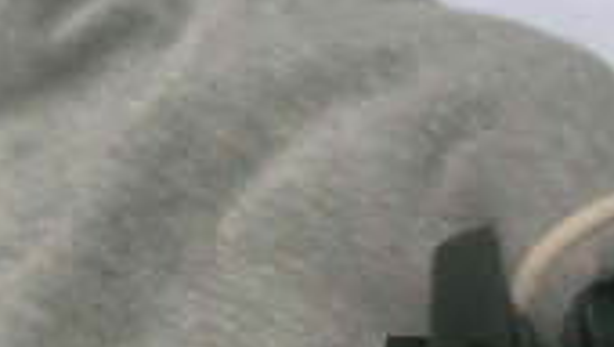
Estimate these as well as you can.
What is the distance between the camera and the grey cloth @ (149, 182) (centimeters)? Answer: 13 centimeters
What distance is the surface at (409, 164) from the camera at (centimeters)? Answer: 11 centimeters
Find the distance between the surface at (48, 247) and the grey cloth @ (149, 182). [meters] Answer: 0.02 meters
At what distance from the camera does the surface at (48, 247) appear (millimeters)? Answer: 131 millimeters
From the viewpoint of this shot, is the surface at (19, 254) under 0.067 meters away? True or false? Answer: false
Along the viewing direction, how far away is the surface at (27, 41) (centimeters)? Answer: 19 centimeters
